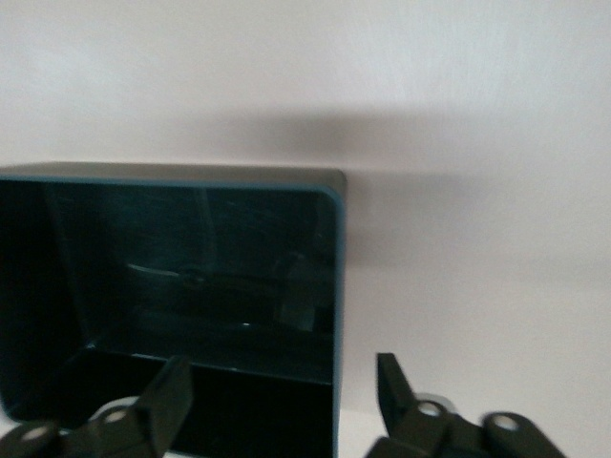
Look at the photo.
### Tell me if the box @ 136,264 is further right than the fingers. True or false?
False.

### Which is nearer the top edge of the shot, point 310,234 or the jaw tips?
Point 310,234 is closer to the top edge than the jaw tips.

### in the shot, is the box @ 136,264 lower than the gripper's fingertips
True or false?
False.

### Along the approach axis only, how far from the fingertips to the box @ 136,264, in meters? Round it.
0.23 meters or so.

